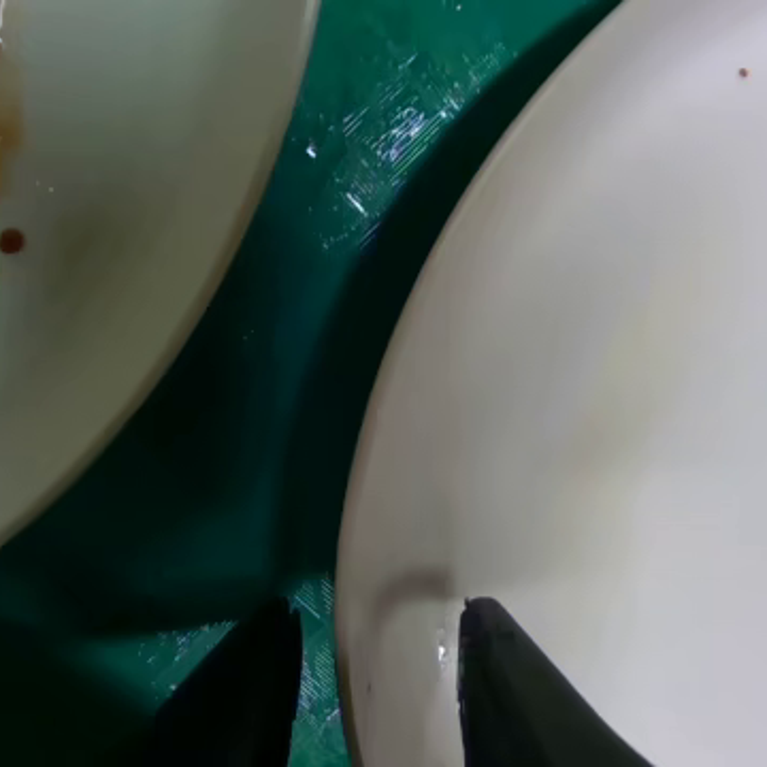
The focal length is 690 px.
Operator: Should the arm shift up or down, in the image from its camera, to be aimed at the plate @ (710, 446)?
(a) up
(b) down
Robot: a
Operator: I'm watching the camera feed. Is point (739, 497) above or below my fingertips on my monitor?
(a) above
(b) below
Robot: a
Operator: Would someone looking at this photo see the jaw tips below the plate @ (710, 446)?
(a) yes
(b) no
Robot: a
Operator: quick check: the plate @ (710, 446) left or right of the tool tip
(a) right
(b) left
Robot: a
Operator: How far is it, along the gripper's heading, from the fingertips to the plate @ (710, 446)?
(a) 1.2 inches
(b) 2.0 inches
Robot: a
